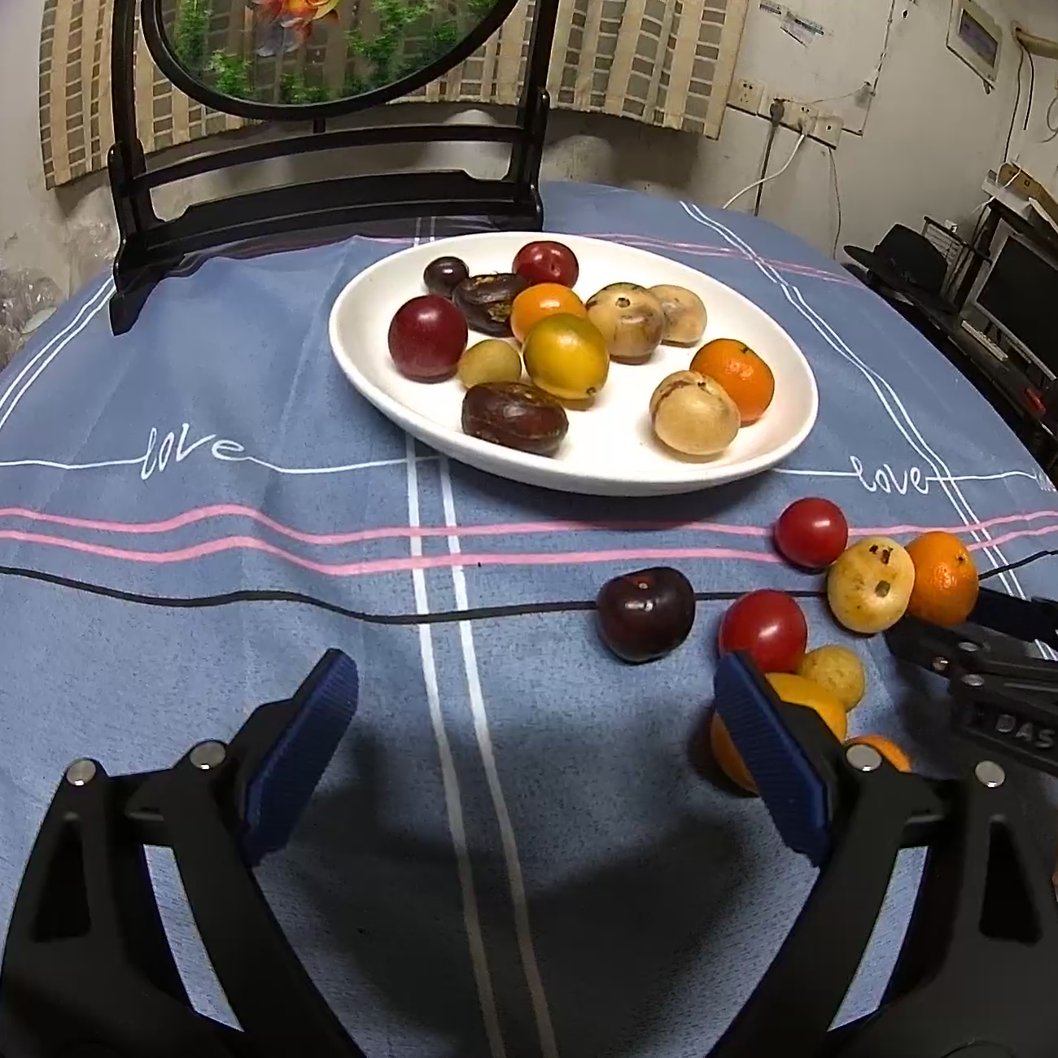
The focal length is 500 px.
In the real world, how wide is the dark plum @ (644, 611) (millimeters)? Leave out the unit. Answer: 32
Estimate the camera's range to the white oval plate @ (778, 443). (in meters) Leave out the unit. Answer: 0.192
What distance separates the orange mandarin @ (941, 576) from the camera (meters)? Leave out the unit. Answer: 0.154
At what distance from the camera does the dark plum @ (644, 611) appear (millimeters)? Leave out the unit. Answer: 144
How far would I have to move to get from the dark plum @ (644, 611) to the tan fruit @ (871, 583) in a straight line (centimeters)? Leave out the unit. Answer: 9.5
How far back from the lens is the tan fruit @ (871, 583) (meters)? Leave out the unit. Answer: 0.155
